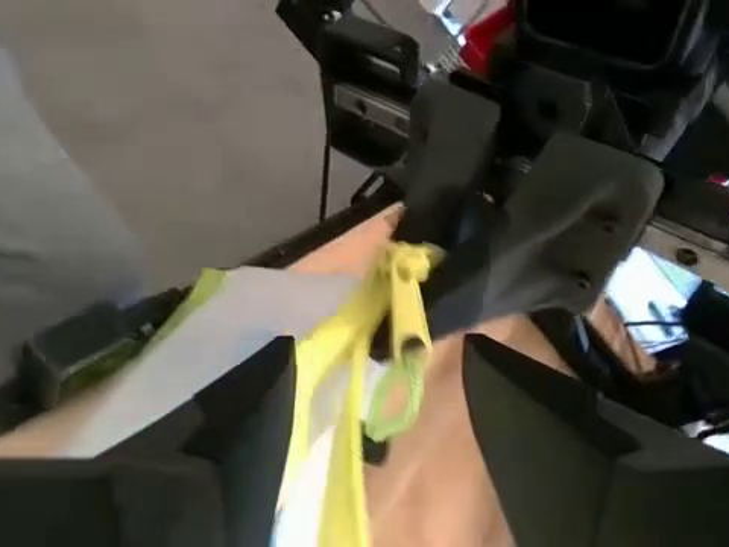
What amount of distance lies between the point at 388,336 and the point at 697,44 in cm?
10.9

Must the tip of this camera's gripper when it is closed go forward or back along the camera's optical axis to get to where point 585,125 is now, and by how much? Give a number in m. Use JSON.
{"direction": "forward", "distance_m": 0.029}

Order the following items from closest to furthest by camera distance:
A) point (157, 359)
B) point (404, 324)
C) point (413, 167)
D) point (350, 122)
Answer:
point (404, 324) → point (413, 167) → point (350, 122) → point (157, 359)

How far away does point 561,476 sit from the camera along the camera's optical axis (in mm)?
70

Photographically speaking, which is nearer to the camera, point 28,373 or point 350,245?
point 28,373

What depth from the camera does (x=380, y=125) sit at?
0.638 feet

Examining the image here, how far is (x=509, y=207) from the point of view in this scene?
0.443 ft

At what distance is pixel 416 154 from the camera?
0.484 ft

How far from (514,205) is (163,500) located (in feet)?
0.379

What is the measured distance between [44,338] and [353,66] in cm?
18.5

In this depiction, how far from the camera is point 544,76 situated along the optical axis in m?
0.142

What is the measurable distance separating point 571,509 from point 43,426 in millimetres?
267

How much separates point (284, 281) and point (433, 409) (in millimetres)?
165

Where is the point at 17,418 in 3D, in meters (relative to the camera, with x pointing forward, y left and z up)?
(0.239, 0.177, -0.074)

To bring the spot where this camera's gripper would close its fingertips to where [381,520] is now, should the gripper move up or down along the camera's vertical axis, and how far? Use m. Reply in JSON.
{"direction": "down", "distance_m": 0.150}

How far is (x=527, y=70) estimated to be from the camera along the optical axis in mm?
146

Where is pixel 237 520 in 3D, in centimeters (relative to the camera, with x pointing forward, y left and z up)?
(6.4, 1.7, -3.3)

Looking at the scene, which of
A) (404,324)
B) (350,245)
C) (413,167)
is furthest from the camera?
(350,245)

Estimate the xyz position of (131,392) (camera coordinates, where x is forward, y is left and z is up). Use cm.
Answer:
(27.9, 13.6, -7.0)

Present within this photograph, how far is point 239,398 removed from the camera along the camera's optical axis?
0.072m

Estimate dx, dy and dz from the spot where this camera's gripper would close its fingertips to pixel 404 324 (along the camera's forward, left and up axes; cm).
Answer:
(0.8, -0.5, 0.7)

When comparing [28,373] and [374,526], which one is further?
[374,526]

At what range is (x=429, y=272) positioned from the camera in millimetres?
130

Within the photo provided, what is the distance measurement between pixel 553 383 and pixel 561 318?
0.518 metres

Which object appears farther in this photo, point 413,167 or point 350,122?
point 350,122

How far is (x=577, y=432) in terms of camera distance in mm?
66

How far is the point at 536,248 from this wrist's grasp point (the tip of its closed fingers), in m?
0.056
